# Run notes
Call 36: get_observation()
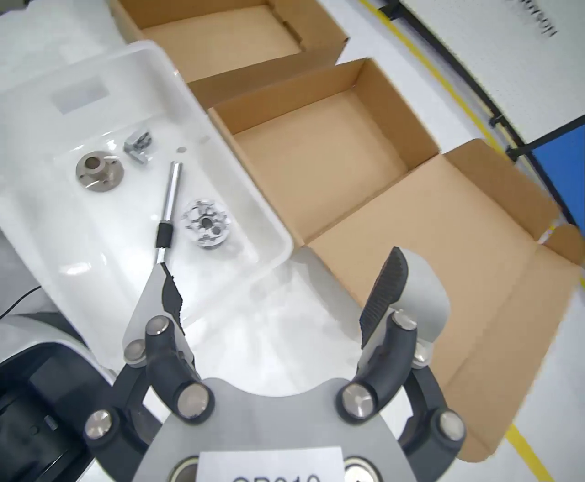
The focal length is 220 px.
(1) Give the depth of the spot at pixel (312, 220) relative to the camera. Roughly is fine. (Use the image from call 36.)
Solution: roughly 35 cm
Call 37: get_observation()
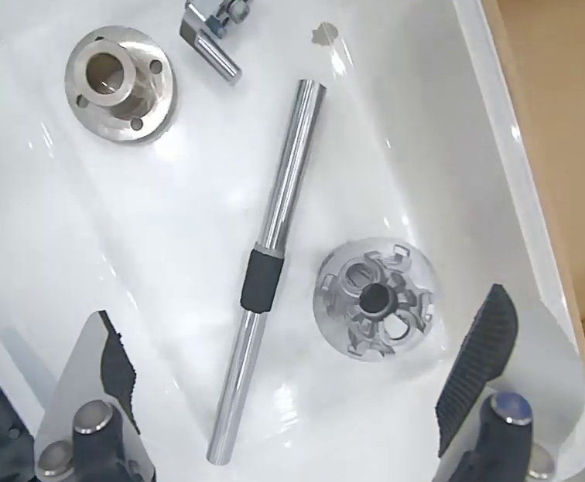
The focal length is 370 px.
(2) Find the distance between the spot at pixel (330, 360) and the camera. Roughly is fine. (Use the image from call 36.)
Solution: roughly 31 cm
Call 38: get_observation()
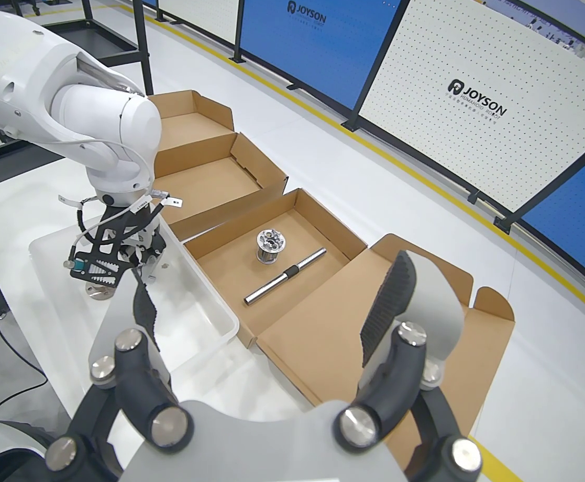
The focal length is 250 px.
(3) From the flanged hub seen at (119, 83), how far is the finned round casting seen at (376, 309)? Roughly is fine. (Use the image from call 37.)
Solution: roughly 18 cm
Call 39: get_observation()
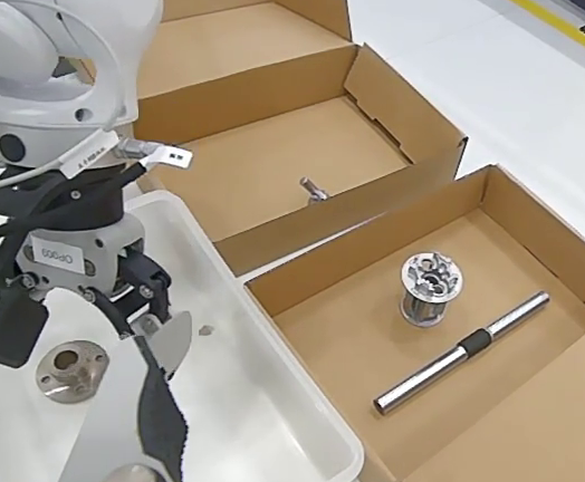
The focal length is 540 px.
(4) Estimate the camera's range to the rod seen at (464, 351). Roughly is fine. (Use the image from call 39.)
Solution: roughly 47 cm
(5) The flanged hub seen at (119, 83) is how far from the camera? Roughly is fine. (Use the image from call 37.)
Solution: roughly 20 cm
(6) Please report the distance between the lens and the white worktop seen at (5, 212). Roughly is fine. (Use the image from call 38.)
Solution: roughly 42 cm
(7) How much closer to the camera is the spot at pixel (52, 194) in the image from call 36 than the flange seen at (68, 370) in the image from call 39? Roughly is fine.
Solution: 22 cm
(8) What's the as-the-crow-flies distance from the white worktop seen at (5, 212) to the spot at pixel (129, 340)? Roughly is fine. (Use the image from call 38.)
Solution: roughly 62 cm
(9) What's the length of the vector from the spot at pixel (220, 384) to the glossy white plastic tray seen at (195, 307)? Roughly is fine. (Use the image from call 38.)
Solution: roughly 13 cm
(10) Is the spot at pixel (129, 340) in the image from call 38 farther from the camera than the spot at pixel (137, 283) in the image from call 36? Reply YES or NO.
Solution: NO
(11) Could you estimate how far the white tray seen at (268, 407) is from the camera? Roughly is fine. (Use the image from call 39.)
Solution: roughly 46 cm
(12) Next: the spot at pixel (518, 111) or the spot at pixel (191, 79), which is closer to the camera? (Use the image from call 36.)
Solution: the spot at pixel (191, 79)
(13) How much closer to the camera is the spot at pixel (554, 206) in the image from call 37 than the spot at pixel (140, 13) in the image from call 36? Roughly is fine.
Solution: 10 cm
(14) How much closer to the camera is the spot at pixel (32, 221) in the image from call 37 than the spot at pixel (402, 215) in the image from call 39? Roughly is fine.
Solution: 34 cm
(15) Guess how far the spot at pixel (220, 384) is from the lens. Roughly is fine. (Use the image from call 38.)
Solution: roughly 38 cm
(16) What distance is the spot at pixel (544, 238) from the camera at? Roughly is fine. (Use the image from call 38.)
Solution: roughly 171 cm
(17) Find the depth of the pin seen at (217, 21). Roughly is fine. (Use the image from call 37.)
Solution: roughly 19 cm
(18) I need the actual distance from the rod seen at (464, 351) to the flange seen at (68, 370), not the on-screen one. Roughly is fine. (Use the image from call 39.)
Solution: roughly 32 cm
